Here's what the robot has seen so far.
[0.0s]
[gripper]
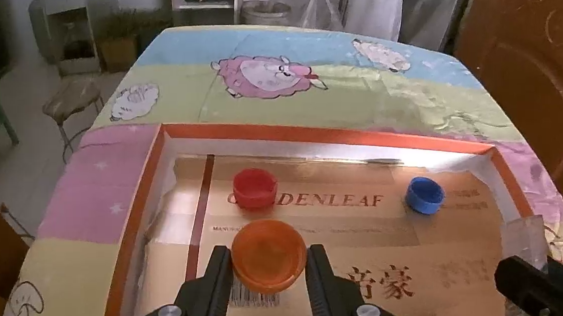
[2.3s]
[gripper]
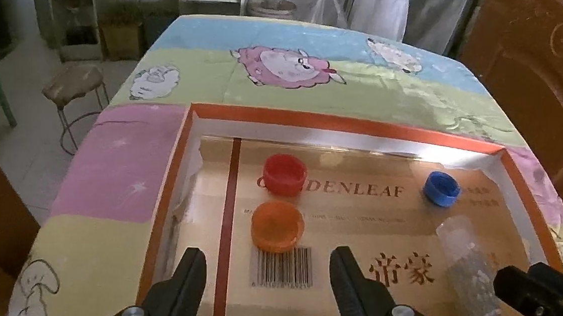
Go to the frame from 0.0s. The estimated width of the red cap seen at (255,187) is 3 cm.
